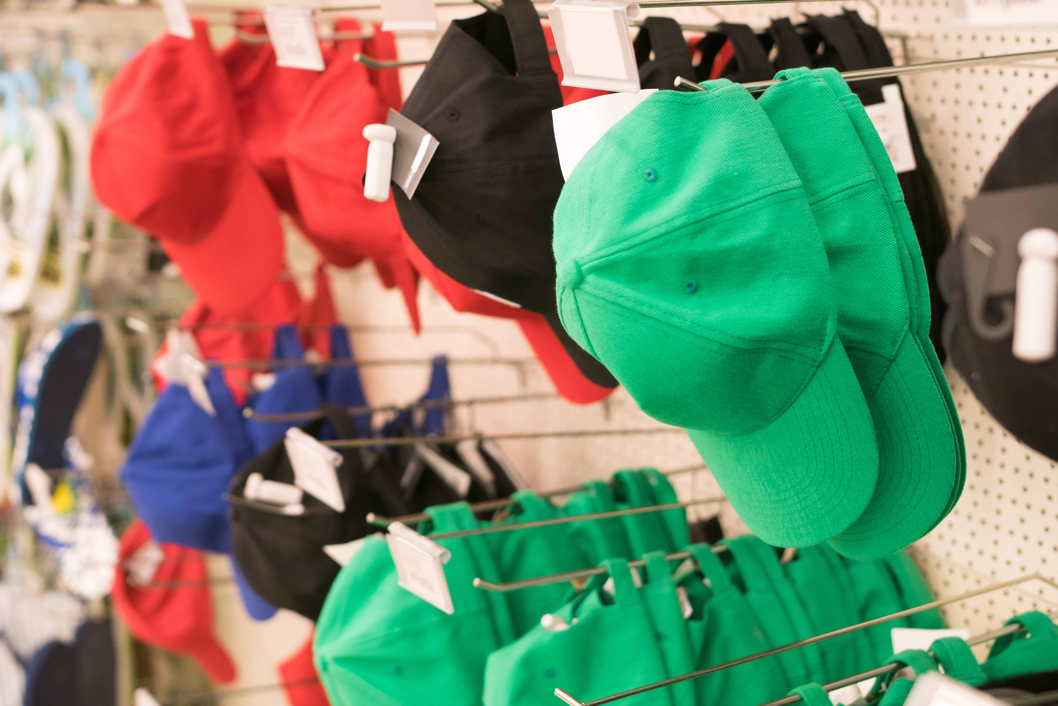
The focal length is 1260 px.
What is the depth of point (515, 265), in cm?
73.2
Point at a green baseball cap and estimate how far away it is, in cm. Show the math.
Location: (868, 318)
Edges: (808, 72), (918, 538)
Size in the image = √((918 - 808)² + (538 - 72)²) = 479 px
Physical size ≈ 23.6 cm
Distance = focal length · physical size / size in the image = 1260 · 23.6 / 479 = 62.1 cm
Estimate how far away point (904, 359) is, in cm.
61.8
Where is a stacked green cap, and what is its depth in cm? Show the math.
Location: (718, 306)
Edges: (629, 112), (826, 538)
Size in the image = √((826 - 629)² + (538 - 112)²) = 469 px
Physical size ≈ 22.6 cm
Distance = focal length · physical size / size in the image = 1260 · 22.6 / 469 = 60.7 cm
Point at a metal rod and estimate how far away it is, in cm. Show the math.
Location: (489, 436)
Edges: (321, 442), (682, 430)
Size in the image = √((682 - 321)² + (442 - 430)²) = 361 px
Physical size ≈ 26.5 cm
Distance = focal length · physical size / size in the image = 1260 · 26.5 / 361 = 92.5 cm
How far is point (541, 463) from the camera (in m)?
1.25
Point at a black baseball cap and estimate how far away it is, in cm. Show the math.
Location: (316, 527)
Edges: (253, 589), (367, 449)
Size in the image = √((367 - 253)² + (589 - 449)²) = 181 px
Physical size ≈ 14.3 cm
Distance = focal length · physical size / size in the image = 1260 · 14.3 / 181 = 99.5 cm
